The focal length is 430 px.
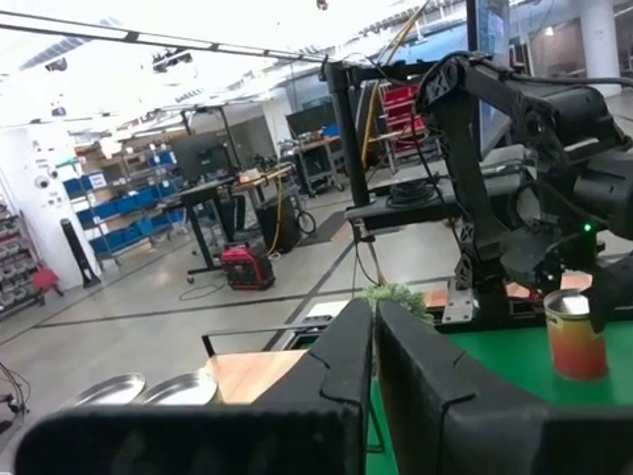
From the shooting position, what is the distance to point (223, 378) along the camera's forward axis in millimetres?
507

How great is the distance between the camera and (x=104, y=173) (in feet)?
18.431

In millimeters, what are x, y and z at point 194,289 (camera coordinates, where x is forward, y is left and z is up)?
(4443, 1253, -537)

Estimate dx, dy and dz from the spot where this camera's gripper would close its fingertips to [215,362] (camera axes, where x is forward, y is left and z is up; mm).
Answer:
(446, 145, -141)

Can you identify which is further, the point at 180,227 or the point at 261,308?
the point at 180,227

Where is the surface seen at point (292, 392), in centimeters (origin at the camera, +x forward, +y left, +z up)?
(6.1, 0.3, -2.2)

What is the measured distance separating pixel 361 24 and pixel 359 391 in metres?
6.079

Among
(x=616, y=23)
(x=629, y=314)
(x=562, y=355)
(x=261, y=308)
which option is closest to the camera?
(x=562, y=355)

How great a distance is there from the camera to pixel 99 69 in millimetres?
5314

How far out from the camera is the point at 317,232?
5.213 m

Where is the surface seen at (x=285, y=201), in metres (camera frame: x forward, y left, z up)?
(5.093, 0.364, 0.428)

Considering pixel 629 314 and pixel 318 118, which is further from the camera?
pixel 318 118

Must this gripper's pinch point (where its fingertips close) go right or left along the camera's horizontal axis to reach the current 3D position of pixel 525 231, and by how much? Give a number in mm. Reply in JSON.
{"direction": "right", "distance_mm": 257}

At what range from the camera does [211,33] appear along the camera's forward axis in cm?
476.0

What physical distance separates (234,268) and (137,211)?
236.6cm

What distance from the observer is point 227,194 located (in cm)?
505.7

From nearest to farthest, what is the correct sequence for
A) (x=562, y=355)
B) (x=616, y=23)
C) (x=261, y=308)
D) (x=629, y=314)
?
1. (x=562, y=355)
2. (x=629, y=314)
3. (x=261, y=308)
4. (x=616, y=23)

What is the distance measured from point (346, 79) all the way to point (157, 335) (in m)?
2.993

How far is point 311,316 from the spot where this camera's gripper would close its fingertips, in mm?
837

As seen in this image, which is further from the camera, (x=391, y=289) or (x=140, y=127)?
(x=140, y=127)

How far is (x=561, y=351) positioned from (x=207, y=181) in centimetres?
503.3

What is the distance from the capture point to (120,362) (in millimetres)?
3183

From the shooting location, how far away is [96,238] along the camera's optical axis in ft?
18.469

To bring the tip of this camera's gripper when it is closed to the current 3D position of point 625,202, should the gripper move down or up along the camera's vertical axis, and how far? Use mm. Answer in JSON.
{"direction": "up", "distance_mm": 52}

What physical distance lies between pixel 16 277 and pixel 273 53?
415.5 centimetres

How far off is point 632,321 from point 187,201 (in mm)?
4719

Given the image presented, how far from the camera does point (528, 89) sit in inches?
18.87
